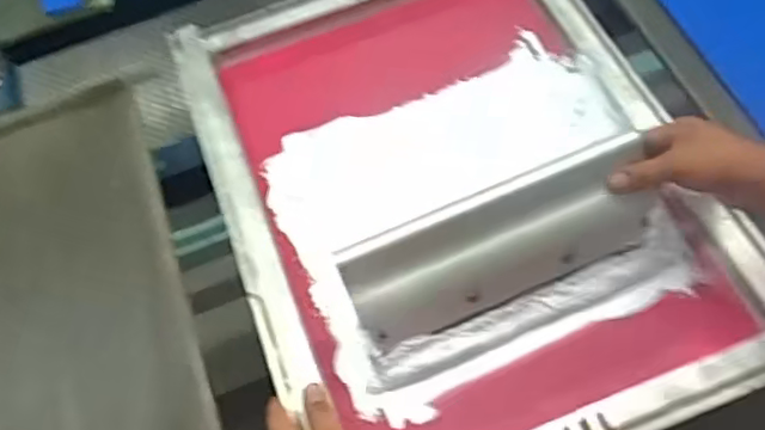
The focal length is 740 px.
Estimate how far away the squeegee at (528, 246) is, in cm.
69.0
